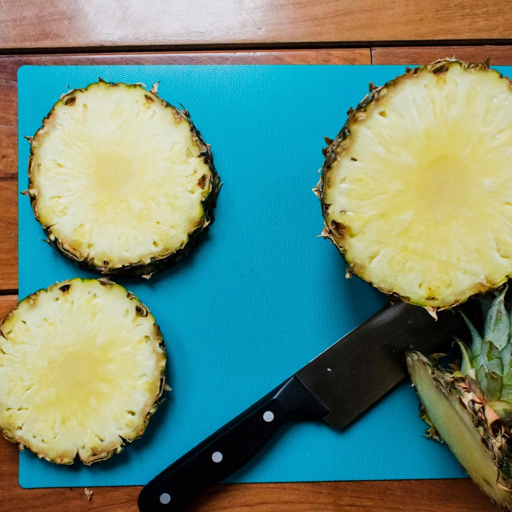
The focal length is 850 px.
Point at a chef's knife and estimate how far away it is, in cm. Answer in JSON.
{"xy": [304, 397], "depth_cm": 53.3}
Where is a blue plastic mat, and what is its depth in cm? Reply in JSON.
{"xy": [254, 279], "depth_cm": 55.2}
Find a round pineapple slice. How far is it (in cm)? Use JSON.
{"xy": [440, 185], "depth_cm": 46.8}
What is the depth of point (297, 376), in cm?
53.2
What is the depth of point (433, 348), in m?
0.53
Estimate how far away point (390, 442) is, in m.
0.55
